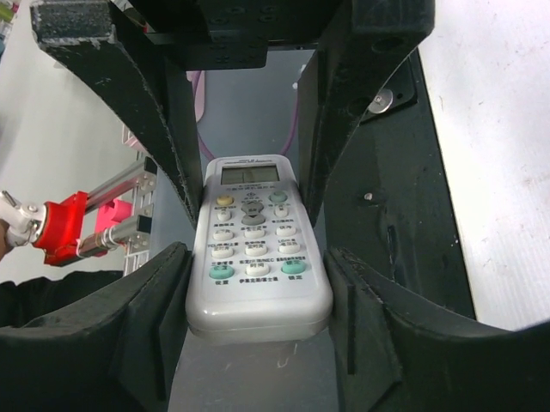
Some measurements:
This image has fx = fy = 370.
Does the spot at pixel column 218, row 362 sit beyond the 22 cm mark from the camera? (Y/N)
Y
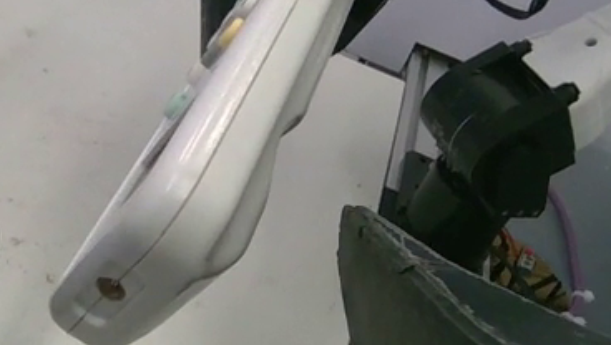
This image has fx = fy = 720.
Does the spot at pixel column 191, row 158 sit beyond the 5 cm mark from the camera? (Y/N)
Y
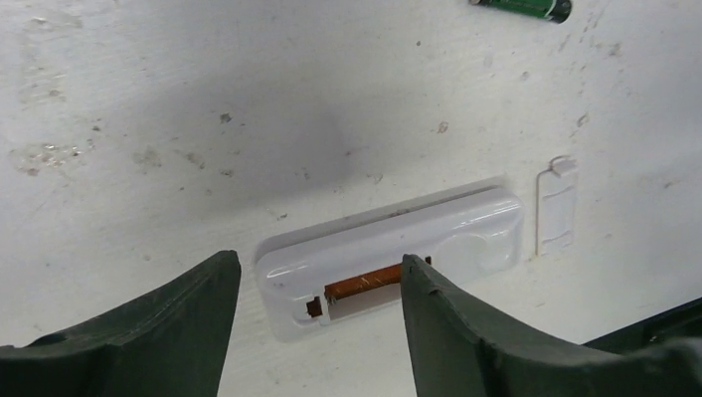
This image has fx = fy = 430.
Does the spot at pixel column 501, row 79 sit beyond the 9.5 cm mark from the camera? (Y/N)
Y
